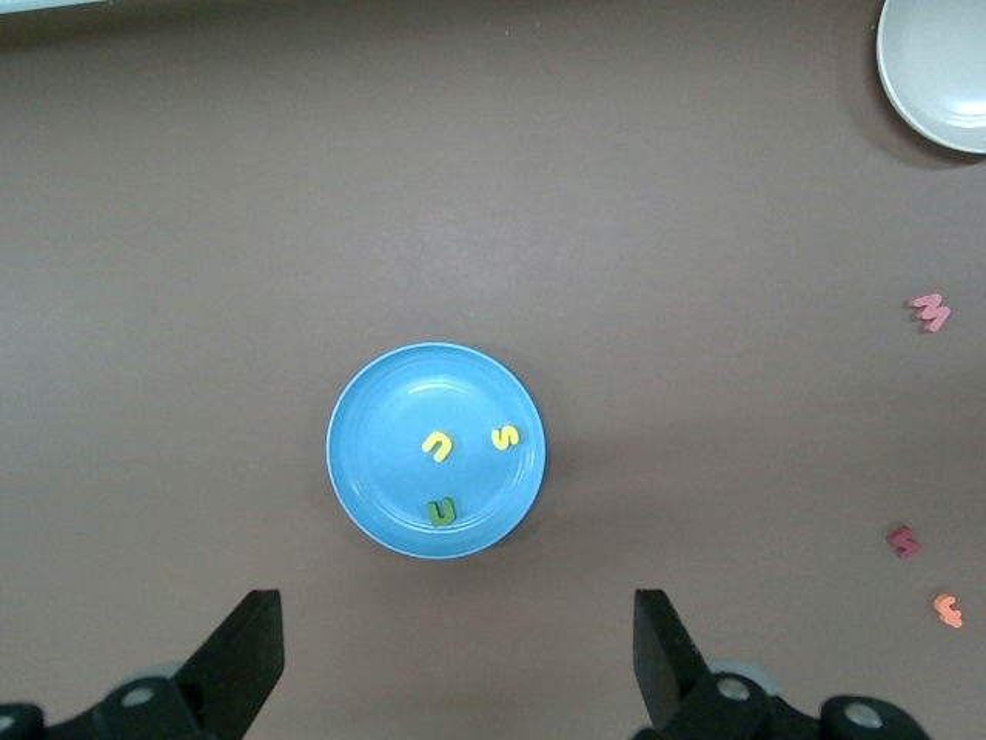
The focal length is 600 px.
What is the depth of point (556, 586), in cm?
56.8
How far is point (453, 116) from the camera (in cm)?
54.2
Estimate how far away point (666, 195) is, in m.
0.544
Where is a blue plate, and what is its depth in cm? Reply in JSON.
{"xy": [429, 500], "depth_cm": 55.6}
